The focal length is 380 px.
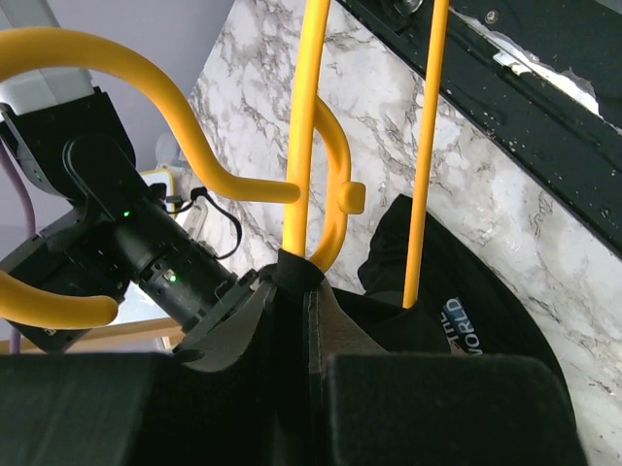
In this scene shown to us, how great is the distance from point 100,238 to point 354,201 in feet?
0.731

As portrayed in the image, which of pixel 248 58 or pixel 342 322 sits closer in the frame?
pixel 342 322

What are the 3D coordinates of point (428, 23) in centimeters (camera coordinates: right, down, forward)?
(12.3, -23.3, 41.0)

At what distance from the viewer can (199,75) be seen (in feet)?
2.395

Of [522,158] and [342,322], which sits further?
[522,158]

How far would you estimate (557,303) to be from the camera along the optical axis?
12.69 inches

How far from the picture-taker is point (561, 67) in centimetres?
32.2

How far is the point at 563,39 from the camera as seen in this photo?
1.055 feet

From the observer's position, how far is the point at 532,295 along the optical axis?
335 mm

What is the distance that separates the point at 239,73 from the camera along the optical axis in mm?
640

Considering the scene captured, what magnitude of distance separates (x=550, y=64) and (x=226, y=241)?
50.7 cm

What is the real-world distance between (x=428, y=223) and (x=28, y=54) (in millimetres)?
366

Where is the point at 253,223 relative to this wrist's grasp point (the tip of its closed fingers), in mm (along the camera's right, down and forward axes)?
(-90, -41, 457)

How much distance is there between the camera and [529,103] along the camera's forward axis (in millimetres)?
341

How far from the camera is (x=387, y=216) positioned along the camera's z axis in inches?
16.75

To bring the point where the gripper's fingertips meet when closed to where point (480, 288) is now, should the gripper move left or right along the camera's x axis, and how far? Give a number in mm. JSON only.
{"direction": "right", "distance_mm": 162}

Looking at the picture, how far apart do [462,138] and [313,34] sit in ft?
1.000

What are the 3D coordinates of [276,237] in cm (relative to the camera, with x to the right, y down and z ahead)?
(-5.7, -0.1, 56.7)

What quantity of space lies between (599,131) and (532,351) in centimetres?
19.0

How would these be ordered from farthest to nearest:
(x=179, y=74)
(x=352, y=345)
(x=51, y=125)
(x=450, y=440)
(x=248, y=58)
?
1. (x=179, y=74)
2. (x=248, y=58)
3. (x=51, y=125)
4. (x=352, y=345)
5. (x=450, y=440)

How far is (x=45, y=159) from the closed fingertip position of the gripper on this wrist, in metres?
0.184

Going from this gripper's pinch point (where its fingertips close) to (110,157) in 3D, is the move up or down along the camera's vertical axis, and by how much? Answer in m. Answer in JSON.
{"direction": "up", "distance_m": 0.070}

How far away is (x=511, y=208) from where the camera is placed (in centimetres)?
34.9

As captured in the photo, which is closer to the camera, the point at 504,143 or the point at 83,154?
the point at 83,154

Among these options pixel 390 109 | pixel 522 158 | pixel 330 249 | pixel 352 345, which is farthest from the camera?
pixel 390 109

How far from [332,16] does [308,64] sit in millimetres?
453

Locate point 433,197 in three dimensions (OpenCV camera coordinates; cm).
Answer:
(12.6, -4.3, 40.0)
